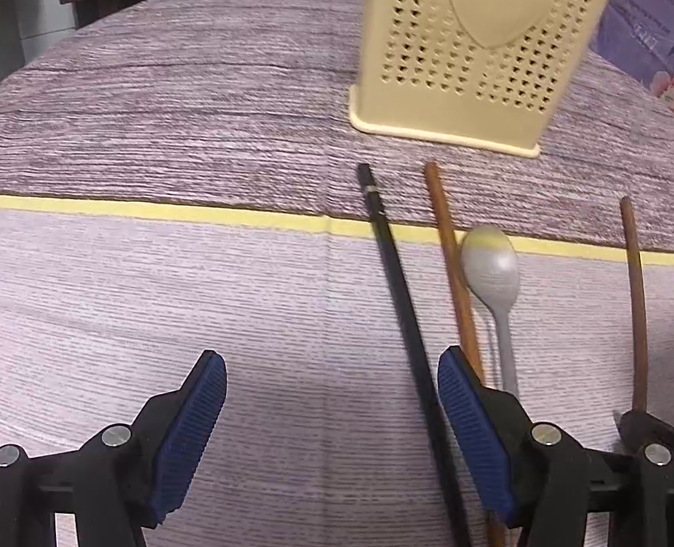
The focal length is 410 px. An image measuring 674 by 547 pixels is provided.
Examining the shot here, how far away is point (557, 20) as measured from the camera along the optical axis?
16.9cm

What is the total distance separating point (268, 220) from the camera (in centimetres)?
19.0

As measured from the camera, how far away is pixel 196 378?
9.6 cm

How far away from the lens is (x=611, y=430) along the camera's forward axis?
0.138m

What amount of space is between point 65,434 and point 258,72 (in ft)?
0.880

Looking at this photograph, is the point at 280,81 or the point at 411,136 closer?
the point at 411,136

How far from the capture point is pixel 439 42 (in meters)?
0.194

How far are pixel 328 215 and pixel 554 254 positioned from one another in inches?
4.77

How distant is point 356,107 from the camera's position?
242mm

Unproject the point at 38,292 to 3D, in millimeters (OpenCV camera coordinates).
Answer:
(-135, 11, 149)

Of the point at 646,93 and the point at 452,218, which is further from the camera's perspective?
the point at 646,93

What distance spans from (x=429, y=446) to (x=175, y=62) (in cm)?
32.3

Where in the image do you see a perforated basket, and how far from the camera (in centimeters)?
[485, 29], 18.0 centimeters

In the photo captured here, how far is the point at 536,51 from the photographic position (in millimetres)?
191

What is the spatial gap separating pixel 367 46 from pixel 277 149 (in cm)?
7.8

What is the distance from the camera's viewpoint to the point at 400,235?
19.3cm

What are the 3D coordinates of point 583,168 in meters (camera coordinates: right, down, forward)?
(0.181, -0.075, 0.254)

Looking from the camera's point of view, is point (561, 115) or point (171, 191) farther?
point (561, 115)
